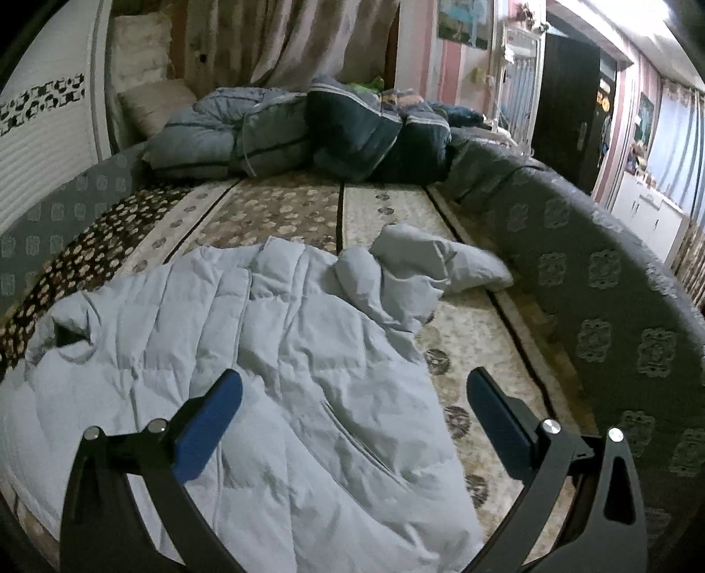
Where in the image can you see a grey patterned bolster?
(595, 273)

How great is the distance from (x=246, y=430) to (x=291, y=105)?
112.8 centimetres

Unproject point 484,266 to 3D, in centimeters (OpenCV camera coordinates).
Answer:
(25.3, -4.4, 47.7)

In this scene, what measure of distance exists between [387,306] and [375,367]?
0.106 meters

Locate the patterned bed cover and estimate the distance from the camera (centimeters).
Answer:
(282, 212), 72.5 centimeters

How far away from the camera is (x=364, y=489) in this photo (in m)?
0.195

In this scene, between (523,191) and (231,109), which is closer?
(523,191)

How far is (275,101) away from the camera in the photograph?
92.8 cm

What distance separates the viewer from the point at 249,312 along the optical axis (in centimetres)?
37.4

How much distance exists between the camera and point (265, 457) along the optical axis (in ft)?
0.662

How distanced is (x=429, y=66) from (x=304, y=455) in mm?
2204

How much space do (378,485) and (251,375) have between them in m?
0.188

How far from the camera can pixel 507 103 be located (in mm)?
1543

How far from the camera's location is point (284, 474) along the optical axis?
19.3 cm

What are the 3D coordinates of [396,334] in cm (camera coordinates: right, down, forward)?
(6.0, 6.1, 36.4)

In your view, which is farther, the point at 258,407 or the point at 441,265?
the point at 441,265

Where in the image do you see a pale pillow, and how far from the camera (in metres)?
(154, 106), 1.051 metres

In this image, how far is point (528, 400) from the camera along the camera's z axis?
1.028ft

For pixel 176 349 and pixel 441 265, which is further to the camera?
pixel 441 265

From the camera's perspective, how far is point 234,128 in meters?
0.958

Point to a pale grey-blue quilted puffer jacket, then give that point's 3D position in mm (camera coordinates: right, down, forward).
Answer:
(273, 353), at (-98, 79, 320)
